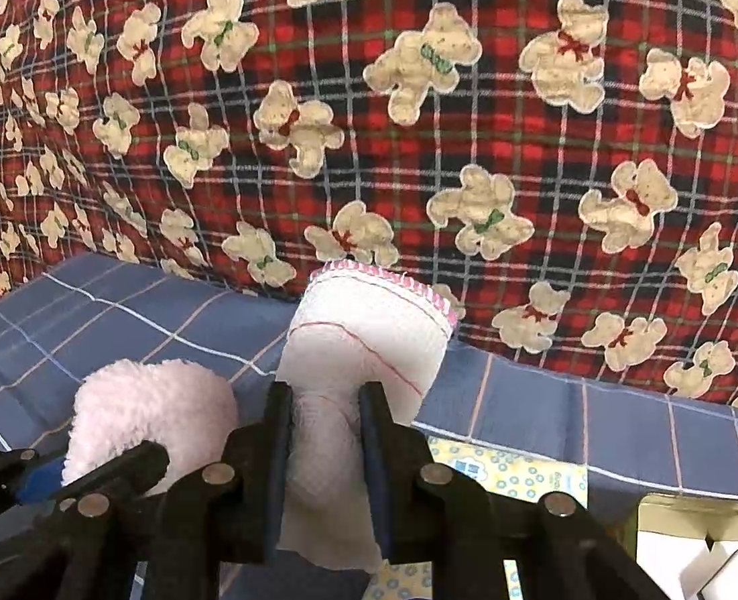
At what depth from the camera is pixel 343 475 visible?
0.106 m

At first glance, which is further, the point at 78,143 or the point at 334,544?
the point at 78,143

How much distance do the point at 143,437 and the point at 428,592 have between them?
12.6cm

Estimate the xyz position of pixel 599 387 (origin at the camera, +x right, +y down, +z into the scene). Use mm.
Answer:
(201, 75, 311)

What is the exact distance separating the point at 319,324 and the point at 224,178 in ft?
0.818

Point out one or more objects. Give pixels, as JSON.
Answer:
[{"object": "open gold tin", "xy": [733, 571]}]

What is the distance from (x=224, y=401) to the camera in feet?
0.502

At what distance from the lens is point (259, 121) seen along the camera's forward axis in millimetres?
284

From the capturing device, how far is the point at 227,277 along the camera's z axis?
0.404 metres

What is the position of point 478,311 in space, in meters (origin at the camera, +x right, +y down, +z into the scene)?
(0.090, 0.010, 0.330)

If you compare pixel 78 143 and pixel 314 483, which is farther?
pixel 78 143

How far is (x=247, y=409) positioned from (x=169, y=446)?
0.144 metres

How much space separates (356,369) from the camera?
12.1 centimetres

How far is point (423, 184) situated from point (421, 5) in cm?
12.3

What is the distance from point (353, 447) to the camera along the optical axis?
0.365 ft

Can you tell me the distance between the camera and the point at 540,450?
25.8 centimetres

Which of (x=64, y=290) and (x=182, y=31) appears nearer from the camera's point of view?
(x=182, y=31)

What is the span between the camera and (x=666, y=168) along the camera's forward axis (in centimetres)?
21.5
